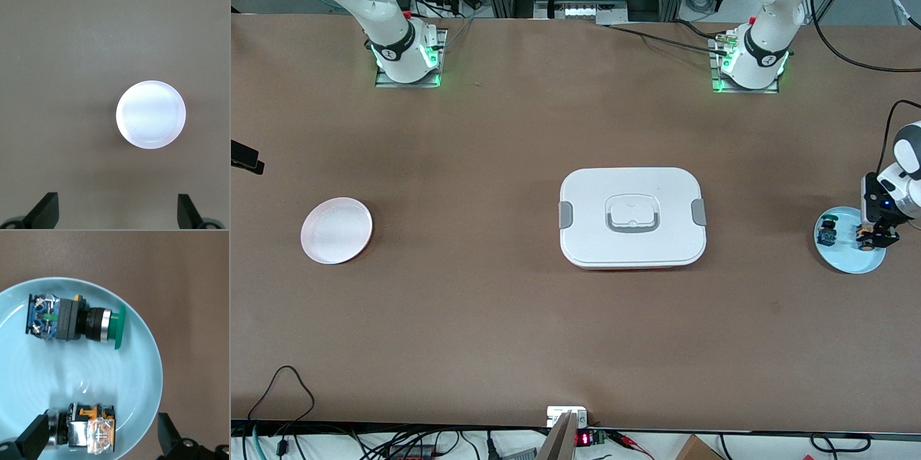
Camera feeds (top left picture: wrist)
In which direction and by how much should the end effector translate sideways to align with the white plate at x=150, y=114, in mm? Something like 62 mm to the right.
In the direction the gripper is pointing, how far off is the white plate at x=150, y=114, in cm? About 39.9 cm, forward only.
